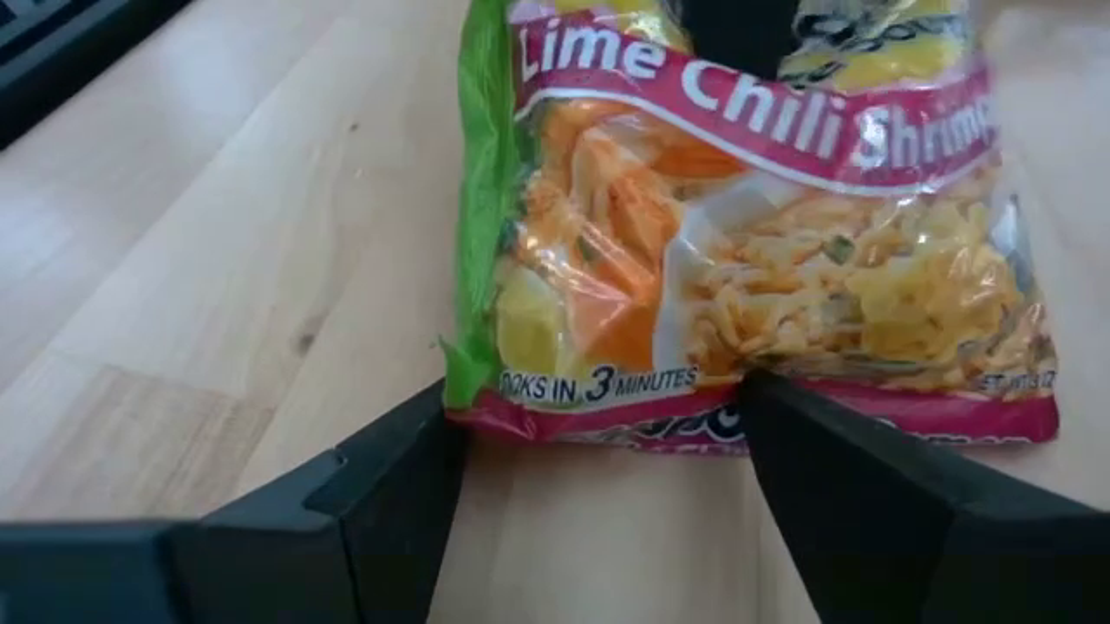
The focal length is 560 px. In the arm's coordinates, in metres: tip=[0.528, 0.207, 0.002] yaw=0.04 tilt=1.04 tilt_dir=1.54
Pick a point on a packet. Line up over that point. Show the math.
Packet: at (725, 224)
Going straight down, the gripper lands at: (608, 405)
Error right in the image ≈ 0.016 m
Error up in the image ≈ 0.019 m
Image right, in the arm's axes = (cos(yaw), sin(yaw)) = (cos(0.04), sin(0.04)) = (0.999, 0.040)
Image up, in the arm's axes = (-sin(yaw), cos(yaw)) = (-0.040, 0.999)
Move = error right × image right + error up × image up = 0.016 × (0.999, 0.040) + 0.019 × (-0.040, 0.999) = (0.015, 0.020) m
New position = tip + move = (0.528, 0.207) + (0.015, 0.020) = (0.543, 0.227) m
Length of the move = √(0.015² + 0.020²) = 0.025 m
Lined up before the move (within 0.02 m)? 0.025 ≥ 0.02, so no
